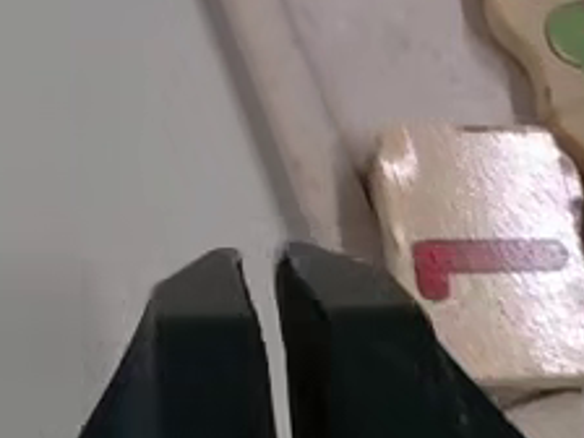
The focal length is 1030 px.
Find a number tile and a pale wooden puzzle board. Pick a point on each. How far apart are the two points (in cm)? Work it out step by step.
Number tile: at (481, 207), depth ≈ 13.8 cm
Pale wooden puzzle board: at (358, 29), depth ≈ 15.4 cm
Gap across the image ≈ 2.9 cm
Depth gap = 15.4 - 13.8 = 1.6 cm
Straight-line distance = √(gap across the image² + depth gap²) = √(2.9² + 1.6²) = 3.3 cm
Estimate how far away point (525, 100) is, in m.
0.147
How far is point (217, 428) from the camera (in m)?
0.070
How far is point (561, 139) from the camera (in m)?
0.143
